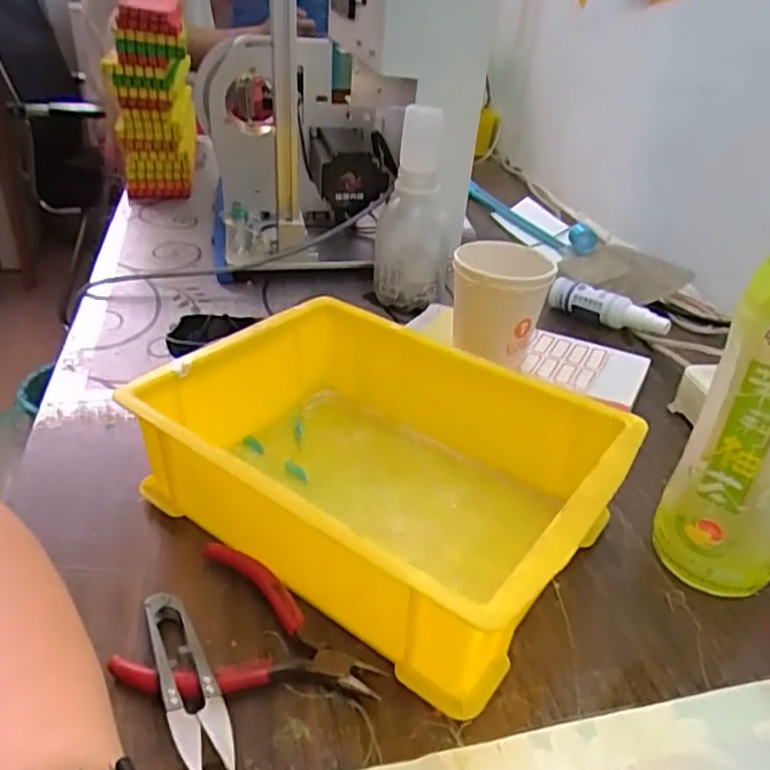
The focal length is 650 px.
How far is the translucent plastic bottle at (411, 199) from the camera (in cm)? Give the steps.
Opposite edges: (410, 105), (409, 312)
True span parallel to the image plane ~ 18.7 cm
Span in pixels = sqrt((410 - 409)**2 + (312 - 105)**2) = 207 px
Distance from the camera = focal length * true span / span in pixels = 650 * 18.7 / 207 = 58.7 cm
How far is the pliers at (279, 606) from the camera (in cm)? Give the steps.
Opposite edges: (109, 673), (383, 673)
True span parallel to the image plane ~ 12.8 cm
Span in pixels = 383 - 109 = 274 px
Distance from the camera = focal length * true span / span in pixels = 650 * 12.8 / 274 = 30.4 cm
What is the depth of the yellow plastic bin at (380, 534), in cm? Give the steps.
Opposite edges: (116, 400), (511, 661)
True span parallel to the image plane ~ 26.9 cm
Span in pixels = sqrt((511 - 116)**2 + (661 - 400)**2) = 473 px
Distance from the camera = focal length * true span / span in pixels = 650 * 26.9 / 473 = 37.0 cm
